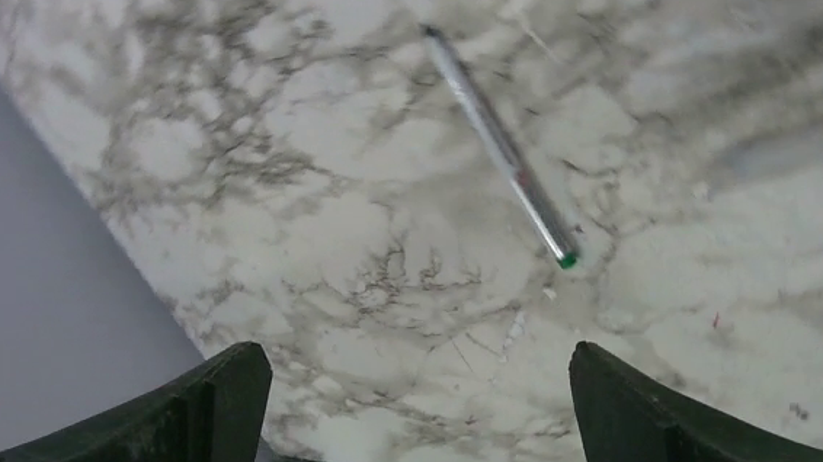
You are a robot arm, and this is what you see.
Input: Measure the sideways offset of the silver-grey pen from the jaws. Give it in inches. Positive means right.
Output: 1.5
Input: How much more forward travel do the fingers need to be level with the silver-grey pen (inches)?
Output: 5.5
